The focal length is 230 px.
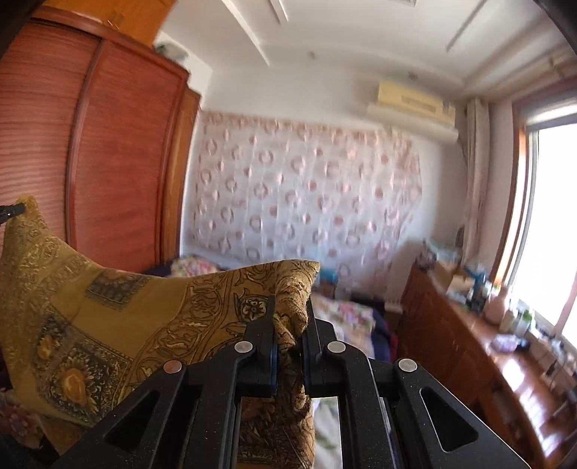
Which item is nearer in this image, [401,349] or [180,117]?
[180,117]

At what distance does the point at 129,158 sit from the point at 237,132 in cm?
128.0

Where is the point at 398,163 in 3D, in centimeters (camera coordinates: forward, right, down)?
(185.2, 98.6, -64.8)

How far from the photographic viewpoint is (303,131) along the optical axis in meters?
1.96

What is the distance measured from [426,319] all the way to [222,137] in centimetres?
235.2

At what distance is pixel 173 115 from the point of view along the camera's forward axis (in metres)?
1.17

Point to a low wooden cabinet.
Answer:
[477, 349]

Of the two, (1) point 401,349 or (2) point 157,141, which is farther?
(1) point 401,349

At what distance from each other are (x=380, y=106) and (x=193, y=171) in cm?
189.8

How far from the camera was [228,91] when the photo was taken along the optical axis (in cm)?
200.3

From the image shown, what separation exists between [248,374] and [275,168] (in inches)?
82.34

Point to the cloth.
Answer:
(104,319)

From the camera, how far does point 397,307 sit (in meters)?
1.86

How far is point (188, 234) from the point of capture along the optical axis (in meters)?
2.31

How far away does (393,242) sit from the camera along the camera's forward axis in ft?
6.48

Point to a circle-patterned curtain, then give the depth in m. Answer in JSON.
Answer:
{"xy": [305, 192], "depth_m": 2.052}

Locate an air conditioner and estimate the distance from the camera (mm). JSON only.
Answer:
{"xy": [414, 98], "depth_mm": 1642}

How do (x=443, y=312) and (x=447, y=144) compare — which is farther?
(x=447, y=144)

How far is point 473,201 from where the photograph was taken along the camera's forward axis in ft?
4.73

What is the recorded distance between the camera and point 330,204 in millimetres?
2032

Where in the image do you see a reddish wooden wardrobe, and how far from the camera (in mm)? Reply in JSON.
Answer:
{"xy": [115, 169], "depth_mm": 882}

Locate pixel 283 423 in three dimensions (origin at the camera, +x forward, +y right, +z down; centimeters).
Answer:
(8.7, -0.2, 9.2)
